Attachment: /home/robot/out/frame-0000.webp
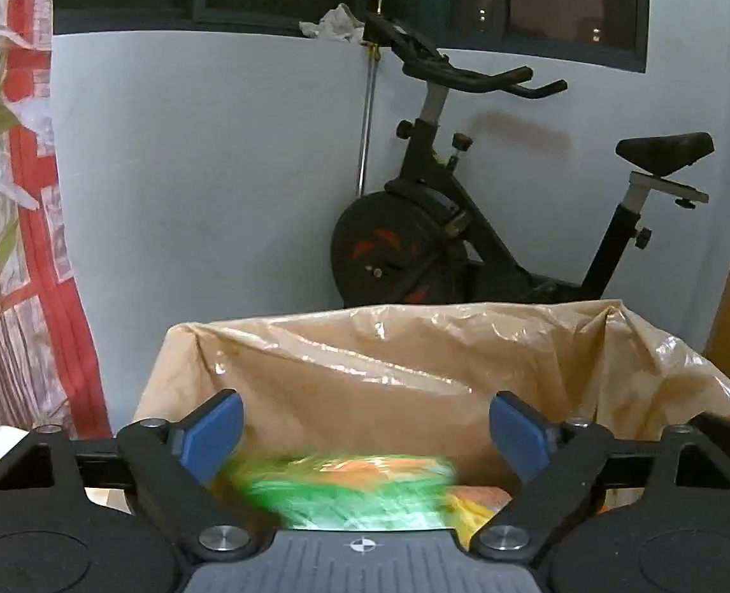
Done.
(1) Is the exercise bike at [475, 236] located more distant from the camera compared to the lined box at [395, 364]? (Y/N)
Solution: Y.
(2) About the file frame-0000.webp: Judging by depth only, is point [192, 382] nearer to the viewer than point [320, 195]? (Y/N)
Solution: Y.
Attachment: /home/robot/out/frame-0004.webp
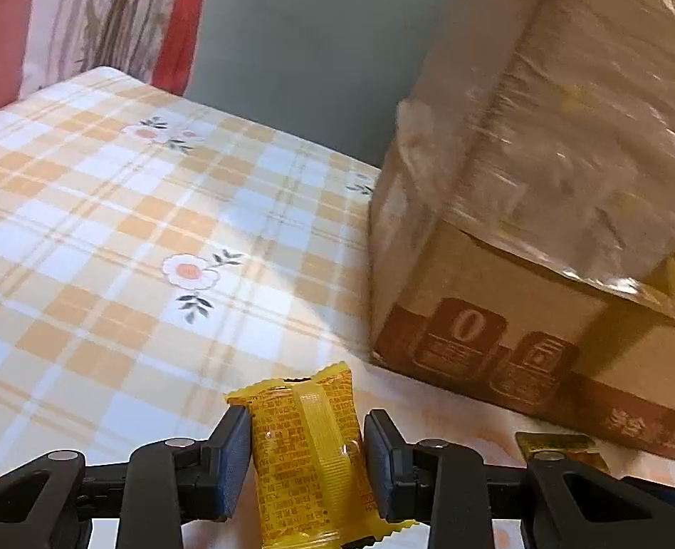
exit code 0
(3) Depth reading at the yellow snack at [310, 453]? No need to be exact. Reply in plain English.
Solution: The range from the camera to the yellow snack at [310, 453] is 15 centimeters.
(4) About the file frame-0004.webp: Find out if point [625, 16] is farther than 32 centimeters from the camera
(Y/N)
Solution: N.
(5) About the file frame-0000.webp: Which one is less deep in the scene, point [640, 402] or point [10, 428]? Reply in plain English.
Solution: The nearer to the camera, of point [640, 402] and point [10, 428], is point [640, 402].
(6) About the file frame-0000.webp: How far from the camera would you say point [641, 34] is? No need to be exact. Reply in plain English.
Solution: From the look of it, point [641, 34] is 101 centimeters from the camera.
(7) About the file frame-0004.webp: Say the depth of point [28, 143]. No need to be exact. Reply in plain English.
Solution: Along the camera's viewing axis, point [28, 143] is 32 centimeters out.
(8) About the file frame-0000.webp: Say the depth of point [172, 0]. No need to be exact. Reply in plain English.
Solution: In camera coordinates, point [172, 0] has a depth of 101 centimeters.
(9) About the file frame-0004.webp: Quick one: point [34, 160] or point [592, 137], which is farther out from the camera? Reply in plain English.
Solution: Between point [34, 160] and point [592, 137], the one that lies farther from the camera is point [34, 160].
